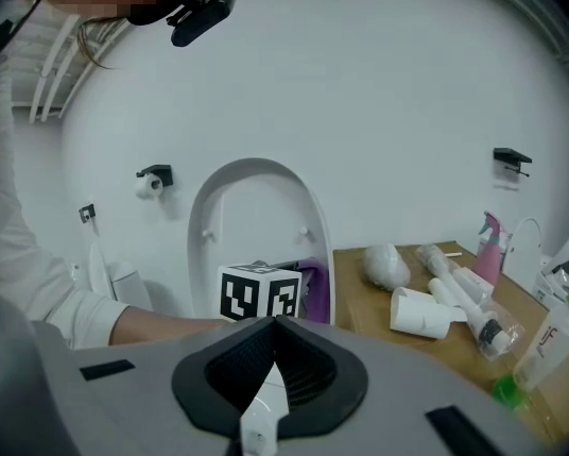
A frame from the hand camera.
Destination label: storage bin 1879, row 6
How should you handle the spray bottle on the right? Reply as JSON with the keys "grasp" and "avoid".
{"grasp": "hold the body of the bottle and keep it upright", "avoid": "squeezing the trigger or knocking over nearby items"}

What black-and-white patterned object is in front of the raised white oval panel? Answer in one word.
Cube

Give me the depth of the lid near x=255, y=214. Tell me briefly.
Approximately 35.5 cm.

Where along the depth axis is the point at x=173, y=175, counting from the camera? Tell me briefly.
The camera is 65.9 cm from the point at x=173, y=175.

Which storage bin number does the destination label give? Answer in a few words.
Storage bin 1879

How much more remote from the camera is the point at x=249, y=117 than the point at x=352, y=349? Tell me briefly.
I'd say 48.6 cm.

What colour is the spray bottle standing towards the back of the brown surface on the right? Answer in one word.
Pink

